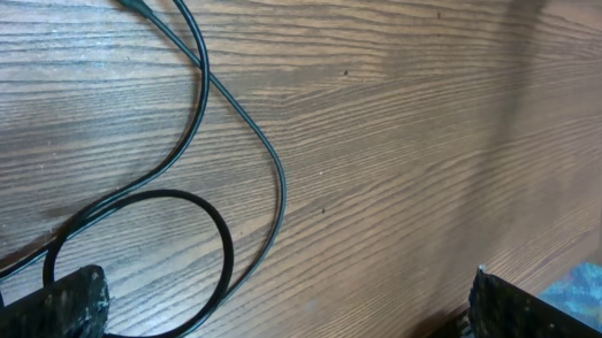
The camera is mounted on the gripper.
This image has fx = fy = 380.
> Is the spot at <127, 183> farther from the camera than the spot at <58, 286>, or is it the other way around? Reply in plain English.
Ranking the spot at <127, 183> and the spot at <58, 286> by depth, the farther comes out as the spot at <127, 183>.
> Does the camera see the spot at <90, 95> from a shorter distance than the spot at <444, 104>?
Yep.
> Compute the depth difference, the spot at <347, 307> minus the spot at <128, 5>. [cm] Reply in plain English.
The difference in camera distance, the spot at <347, 307> minus the spot at <128, 5>, is 15.0 cm.
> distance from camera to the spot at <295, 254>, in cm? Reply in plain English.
From where the picture was taken, the spot at <295, 254> is about 31.7 cm away.
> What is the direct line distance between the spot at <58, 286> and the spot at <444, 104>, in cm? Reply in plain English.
The 3D distance between the spot at <58, 286> and the spot at <444, 104> comes to 39.0 cm.
